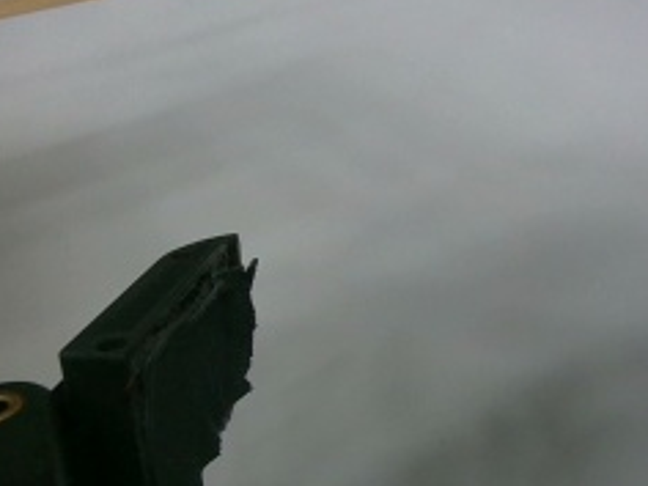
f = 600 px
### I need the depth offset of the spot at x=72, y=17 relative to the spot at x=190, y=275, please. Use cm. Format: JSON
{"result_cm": 32.5}

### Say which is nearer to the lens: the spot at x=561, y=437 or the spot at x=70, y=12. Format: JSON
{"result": "spot at x=561, y=437"}

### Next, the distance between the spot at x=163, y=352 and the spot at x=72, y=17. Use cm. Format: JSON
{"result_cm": 39.8}

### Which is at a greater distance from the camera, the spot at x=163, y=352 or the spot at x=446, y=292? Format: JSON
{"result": "spot at x=446, y=292"}

